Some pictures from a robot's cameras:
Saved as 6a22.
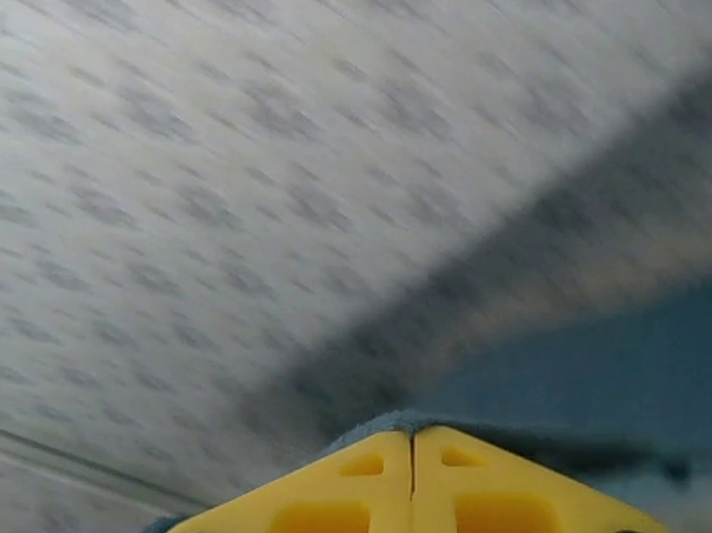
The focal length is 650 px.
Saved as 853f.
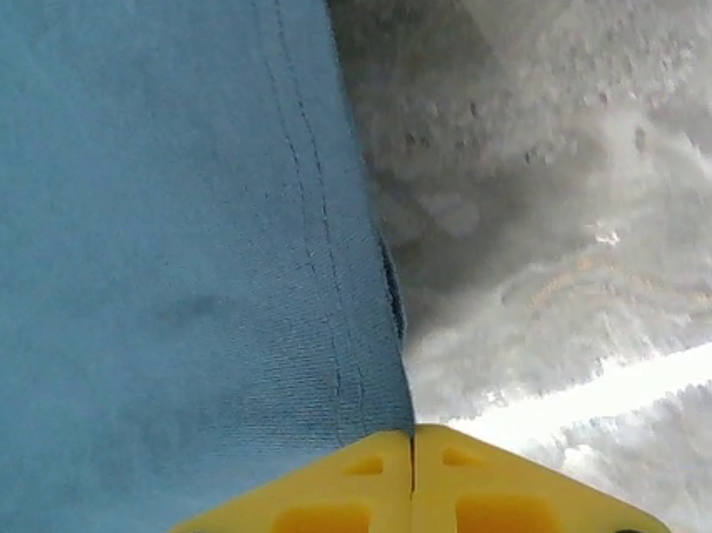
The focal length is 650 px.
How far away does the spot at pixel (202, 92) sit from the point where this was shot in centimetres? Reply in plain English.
It's 17.1 cm away.
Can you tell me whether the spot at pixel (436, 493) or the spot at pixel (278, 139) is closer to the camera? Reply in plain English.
The spot at pixel (436, 493) is closer.
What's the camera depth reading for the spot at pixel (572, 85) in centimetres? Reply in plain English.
I'd say 14.7 cm.
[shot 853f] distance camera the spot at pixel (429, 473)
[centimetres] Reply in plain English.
Its depth is about 7.8 cm.
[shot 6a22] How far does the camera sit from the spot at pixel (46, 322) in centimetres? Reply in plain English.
Approximately 66.2 cm.
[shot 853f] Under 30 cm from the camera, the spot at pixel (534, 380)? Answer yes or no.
yes
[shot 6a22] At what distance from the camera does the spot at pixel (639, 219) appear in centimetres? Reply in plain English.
It's 43.7 cm away.
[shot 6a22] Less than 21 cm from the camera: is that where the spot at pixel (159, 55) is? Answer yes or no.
no
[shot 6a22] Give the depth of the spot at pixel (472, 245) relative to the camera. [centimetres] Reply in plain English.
48.5 cm or so.
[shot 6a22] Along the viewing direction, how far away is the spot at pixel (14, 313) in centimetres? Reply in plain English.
The camera is 66.0 cm from the spot at pixel (14, 313).
